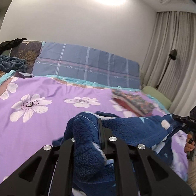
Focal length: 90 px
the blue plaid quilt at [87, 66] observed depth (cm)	104.3
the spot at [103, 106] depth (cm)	55.1
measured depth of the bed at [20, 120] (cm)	28.0
